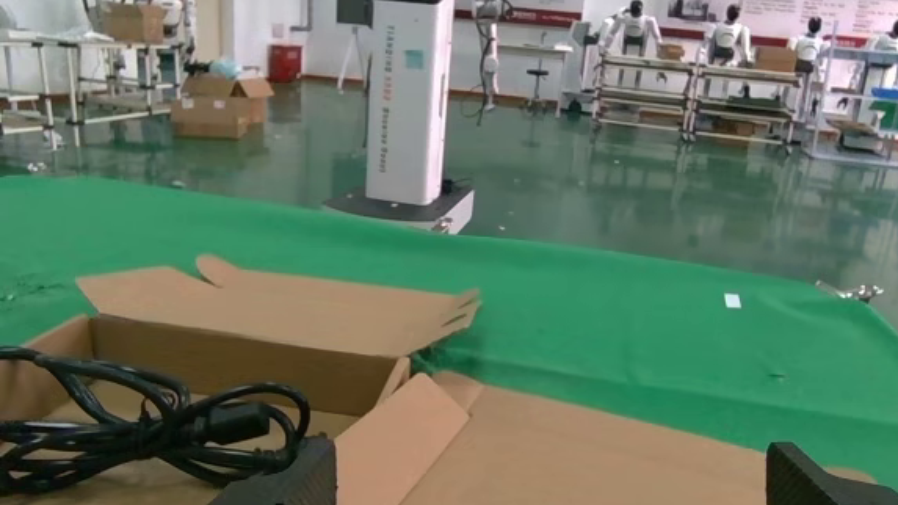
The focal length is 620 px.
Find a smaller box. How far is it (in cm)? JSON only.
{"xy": [130, 24], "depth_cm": 469.5}
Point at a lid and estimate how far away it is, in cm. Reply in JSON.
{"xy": [322, 314], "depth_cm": 54.7}
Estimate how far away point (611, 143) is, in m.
5.573
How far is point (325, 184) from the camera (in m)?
3.847
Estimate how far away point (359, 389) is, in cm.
44.2
